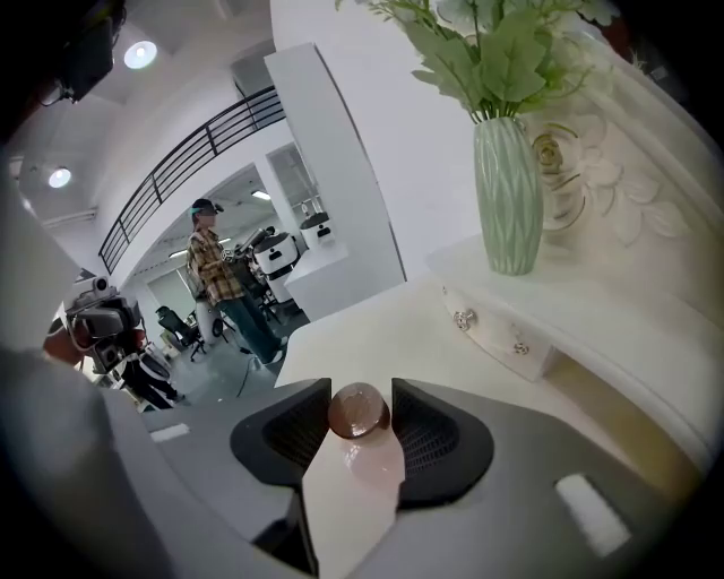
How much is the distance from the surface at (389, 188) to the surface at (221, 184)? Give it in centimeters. 363.5 cm
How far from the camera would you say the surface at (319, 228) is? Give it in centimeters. 221.1 cm
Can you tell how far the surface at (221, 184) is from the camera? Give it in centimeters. 235.4 cm
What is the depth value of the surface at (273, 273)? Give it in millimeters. 2195 mm
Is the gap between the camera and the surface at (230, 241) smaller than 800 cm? yes
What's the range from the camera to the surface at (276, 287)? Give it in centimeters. 224.5 cm
